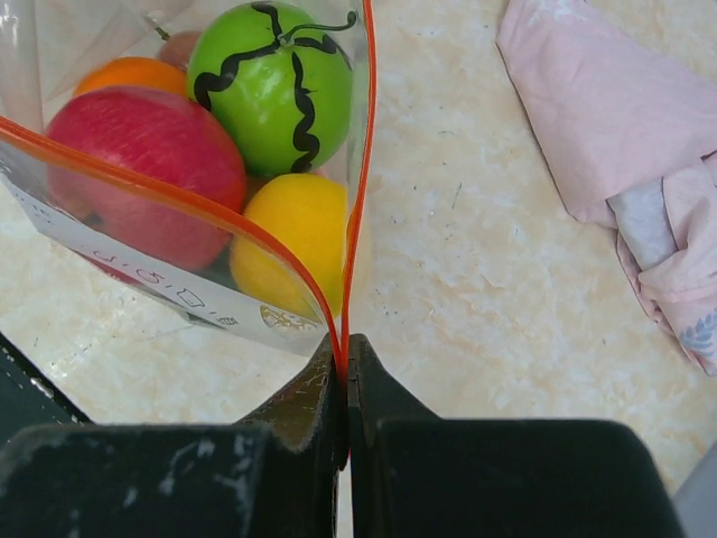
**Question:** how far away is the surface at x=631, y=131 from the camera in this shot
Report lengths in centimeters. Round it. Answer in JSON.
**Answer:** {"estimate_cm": 35}

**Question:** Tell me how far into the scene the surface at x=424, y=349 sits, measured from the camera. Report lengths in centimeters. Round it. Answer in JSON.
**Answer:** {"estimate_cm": 37}

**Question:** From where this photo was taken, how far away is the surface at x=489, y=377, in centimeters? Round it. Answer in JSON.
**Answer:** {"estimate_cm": 39}

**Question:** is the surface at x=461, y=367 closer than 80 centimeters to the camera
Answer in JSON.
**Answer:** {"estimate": true}

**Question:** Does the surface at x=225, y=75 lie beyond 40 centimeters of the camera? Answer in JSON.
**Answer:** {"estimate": false}

